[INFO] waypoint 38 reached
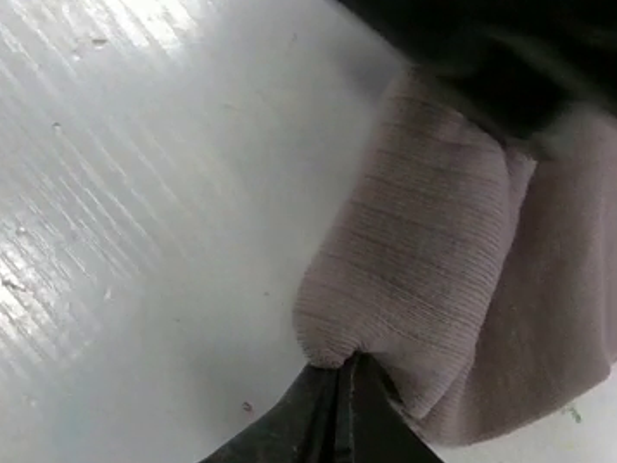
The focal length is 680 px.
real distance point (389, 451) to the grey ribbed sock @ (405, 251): 6 cm.
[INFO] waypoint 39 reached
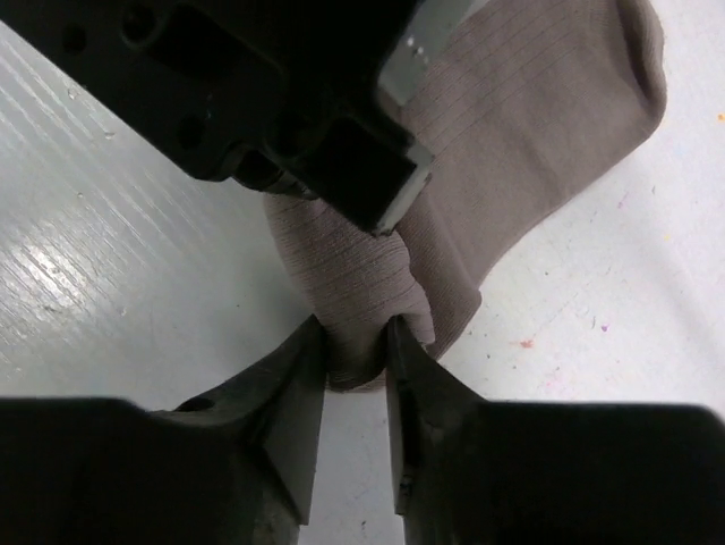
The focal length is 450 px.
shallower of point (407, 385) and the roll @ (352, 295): Point (407, 385).
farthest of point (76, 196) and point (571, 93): Point (571, 93).
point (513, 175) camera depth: 17 cm.
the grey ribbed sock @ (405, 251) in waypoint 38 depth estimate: 14 cm.
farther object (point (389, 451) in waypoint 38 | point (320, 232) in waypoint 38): Point (320, 232) in waypoint 38.
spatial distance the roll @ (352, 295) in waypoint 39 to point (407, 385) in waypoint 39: 5 cm.
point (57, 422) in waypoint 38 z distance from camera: 15 cm.
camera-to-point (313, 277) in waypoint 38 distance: 14 cm.
